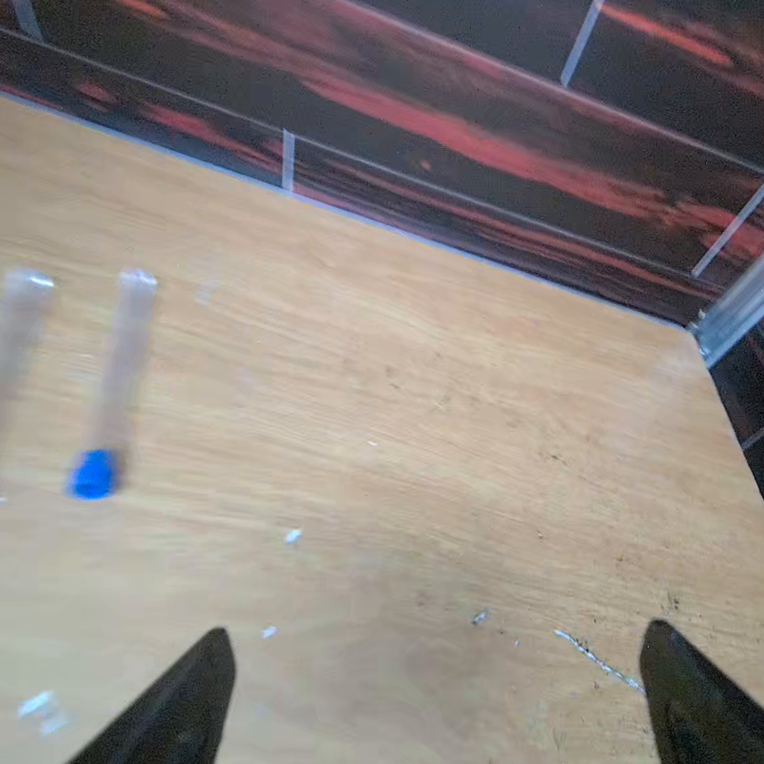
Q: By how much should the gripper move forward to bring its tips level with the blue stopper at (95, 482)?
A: 115 mm
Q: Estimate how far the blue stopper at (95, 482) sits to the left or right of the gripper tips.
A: left: 166 mm
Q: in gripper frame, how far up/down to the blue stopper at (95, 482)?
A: down: 47 mm
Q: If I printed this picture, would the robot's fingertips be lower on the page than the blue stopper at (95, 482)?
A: yes
